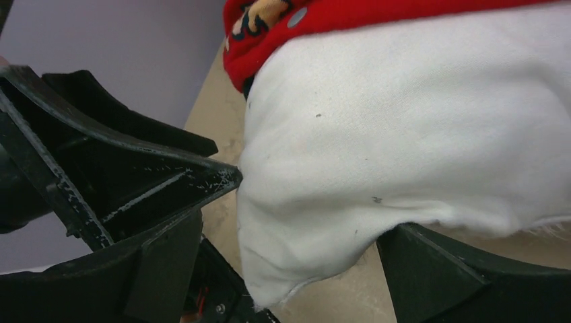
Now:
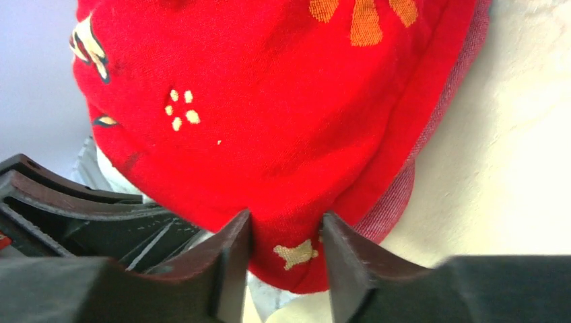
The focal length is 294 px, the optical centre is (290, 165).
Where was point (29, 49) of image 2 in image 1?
hidden
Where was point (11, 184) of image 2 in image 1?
moved
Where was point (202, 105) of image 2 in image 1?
moved
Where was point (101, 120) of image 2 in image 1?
moved
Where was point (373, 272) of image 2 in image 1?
on the gripper
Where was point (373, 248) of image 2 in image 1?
on the gripper
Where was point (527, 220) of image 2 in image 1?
out of view
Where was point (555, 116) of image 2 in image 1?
out of view
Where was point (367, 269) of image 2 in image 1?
on the gripper
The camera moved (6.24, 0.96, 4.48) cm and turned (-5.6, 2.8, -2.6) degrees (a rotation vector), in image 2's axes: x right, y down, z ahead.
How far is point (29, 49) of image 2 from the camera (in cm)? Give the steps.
Match in image 1: hidden, so can't triangulate
Depth ≈ 47.7 cm
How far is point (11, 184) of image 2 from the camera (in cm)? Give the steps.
Match in image 1: it moved, so can't triangulate
Depth ≈ 13.1 cm
